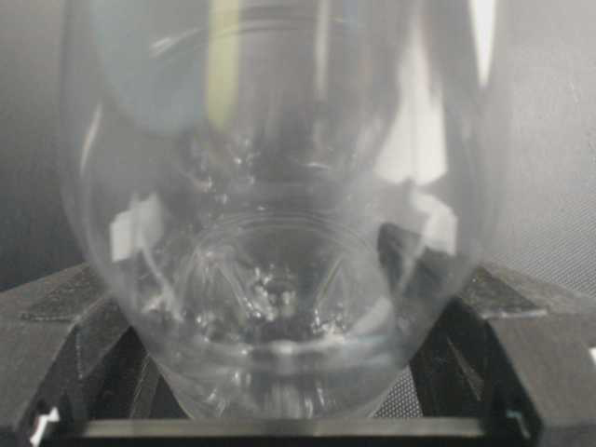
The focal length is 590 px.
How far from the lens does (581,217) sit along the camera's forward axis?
236mm

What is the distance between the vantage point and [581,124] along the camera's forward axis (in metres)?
0.26

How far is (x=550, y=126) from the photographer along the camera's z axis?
0.863ft

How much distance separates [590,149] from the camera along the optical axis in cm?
25.3

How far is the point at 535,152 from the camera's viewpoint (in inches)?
10.13

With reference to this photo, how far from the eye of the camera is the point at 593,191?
0.24 metres

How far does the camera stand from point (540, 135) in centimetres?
26.2

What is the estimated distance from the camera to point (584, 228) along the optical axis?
0.23m
